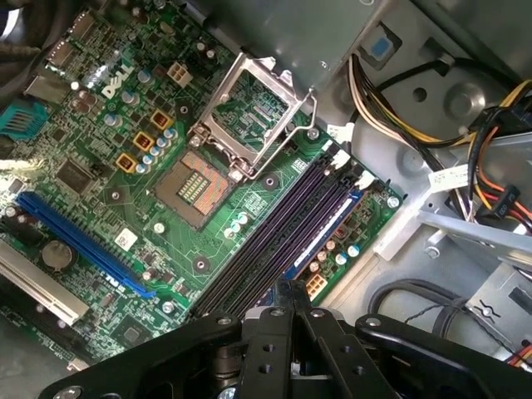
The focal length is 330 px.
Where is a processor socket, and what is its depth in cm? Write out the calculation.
Position in the image: (200, 178)
Endpoints: (170, 170), (217, 208)
Size in the image = √((217 - 170)² + (208 - 170)²) = 60 px
Physical size ≈ 4.0 cm
Depth = focal length × physical size / size in the image = 330 × 4.0 / 60 = 22.0 cm
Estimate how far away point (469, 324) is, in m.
0.242
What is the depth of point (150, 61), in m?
0.214
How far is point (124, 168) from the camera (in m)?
0.214
